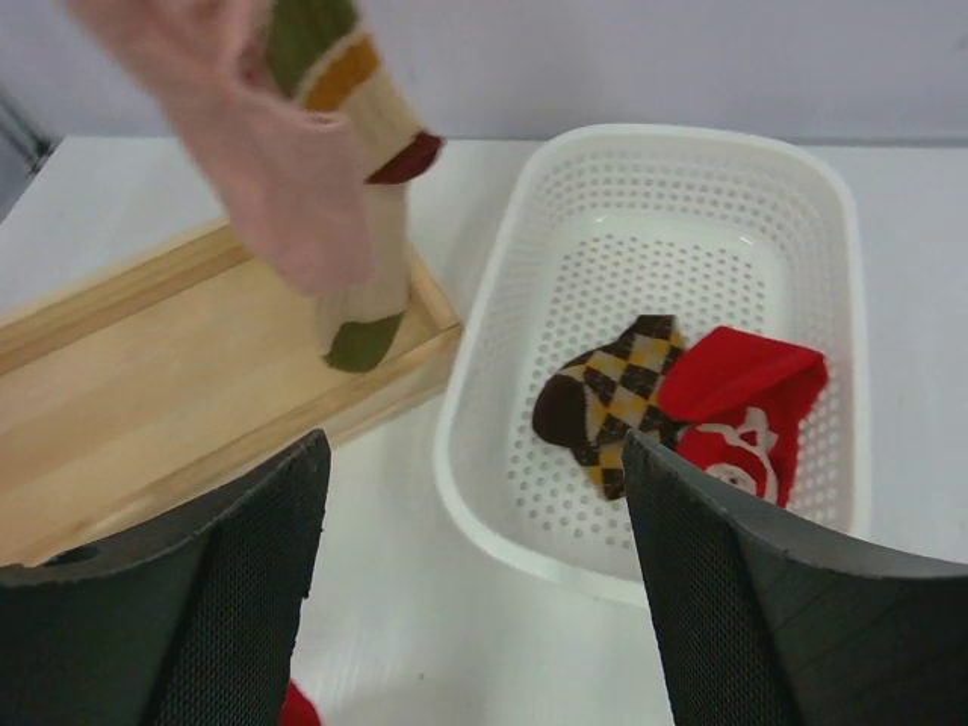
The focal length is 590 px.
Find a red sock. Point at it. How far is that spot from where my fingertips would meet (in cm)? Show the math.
Where the fingertips would meet: pixel (473, 447), depth ≈ 14.9 cm
Red sock: pixel (744, 389), depth ≈ 37.1 cm
Ahead = object depth − fingertip depth = 37.1 − 14.9 = 22.2 cm
Right of the fingertips ≈ 16.8 cm
Down from the fingertips ≈ -0.5 cm
Straight-line distance = √(ahead² + right² + down²) = √(22.2² + 16.8² + (-0.5)²) = 27.8 cm
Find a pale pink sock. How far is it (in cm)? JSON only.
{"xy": [280, 162], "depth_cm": 21.4}
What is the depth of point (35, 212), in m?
0.630
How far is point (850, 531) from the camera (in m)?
0.300
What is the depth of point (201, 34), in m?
0.177
